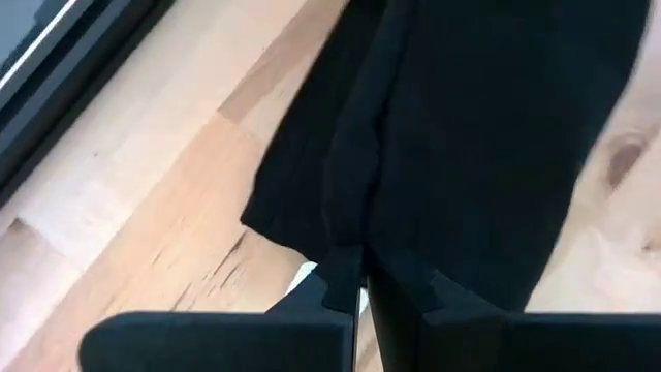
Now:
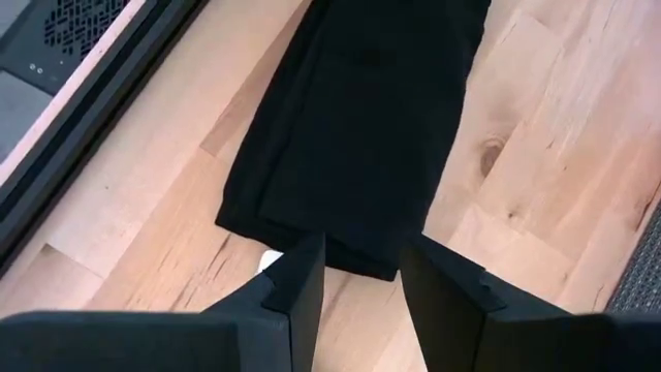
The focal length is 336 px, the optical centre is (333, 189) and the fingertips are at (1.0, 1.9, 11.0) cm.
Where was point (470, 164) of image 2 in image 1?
[595, 167]
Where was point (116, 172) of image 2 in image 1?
[109, 134]
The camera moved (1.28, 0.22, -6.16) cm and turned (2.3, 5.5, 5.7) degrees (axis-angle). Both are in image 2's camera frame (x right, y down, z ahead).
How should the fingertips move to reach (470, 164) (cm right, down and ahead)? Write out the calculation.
In image 1: (595, 167)
Lens distortion: small
With the camera's turn undone = (595, 167) rotated by (-2.3, -5.5, -5.7) degrees = (543, 159)
Parallax in x = 543 - 470 = 73 px
Pixels from centre = 543 - 333 = 210 px
Depth = (focal length * move right - pixels from centre * move ahead) / parallax = (336 * 1.28 - 210 * (-6.16)) / 73 = (430.08 - (-1293.6)) / 73 = 1723.68 / 73 = 23.6 cm
Right of the camera = (x - centre x) * depth / focal length = (470 - 333) * 23.6 / 336 = 9.6 cm
Down from the camera = (y - centre y) * depth / focal length = (164 - 189) * 23.6 / 336 = -1.8 cm
Offset = (right, down, depth) - fingertips = (9.6, -1.8, 23.6) - (1.0, 1.9, 11.0) = (8.6, -3.7, 12.6) cm
Would closing now pinch that exact spot? no
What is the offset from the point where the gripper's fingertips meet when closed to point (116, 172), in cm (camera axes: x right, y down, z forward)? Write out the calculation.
In image 1: (109, 134)
Lens distortion: small
With the camera's turn undone = (109, 134) rotated by (-2.3, -5.5, -5.7) degrees = (56, 170)
Parallax in x = 56 - 116 = -60 px
Pixels from centre = 56 - 333 = -277 px
Depth = (focal length * move right - pixels from centre * move ahead) / parallax = (336 * 1.28 - (-277) * (-6.16)) / (-60) = (430.08 - 1706.32) / (-60) = -1276.24 / (-60) = 21.3 cm
Right of the camera = (x - centre x) * depth / focal length = (116 - 333) * 21.3 / 336 = -13.8 cm
Down from the camera = (y - centre y) * depth / focal length = (172 - 189) * 21.3 / 336 = -1.1 cm
Offset = (right, down, depth) - fingertips = (-13.8, -1.1, 21.3) - (1.0, 1.9, 11.0) = (-14.8, -3.0, 10.3) cm
Would closing now pinch that exact spot? no
